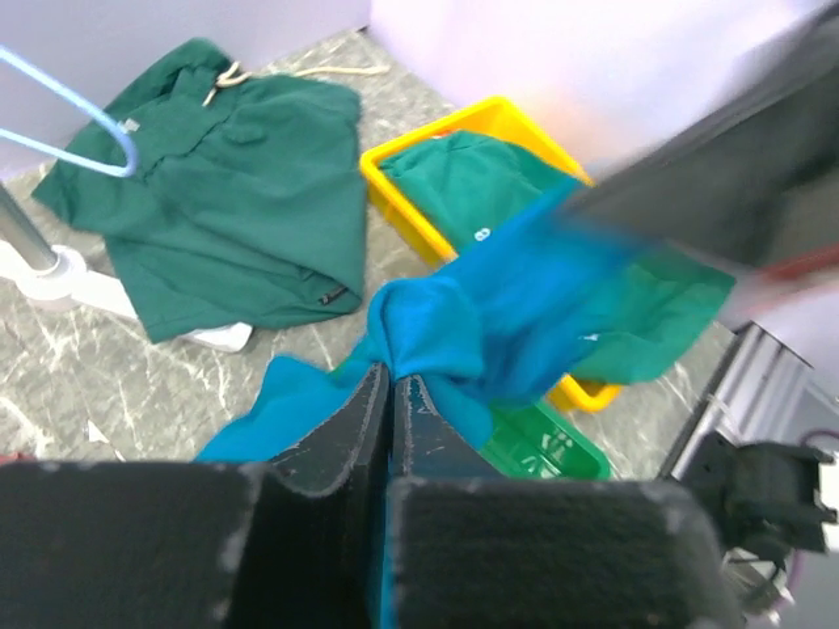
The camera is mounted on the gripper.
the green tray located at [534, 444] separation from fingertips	40.3 centimetres
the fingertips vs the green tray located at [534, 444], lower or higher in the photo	higher
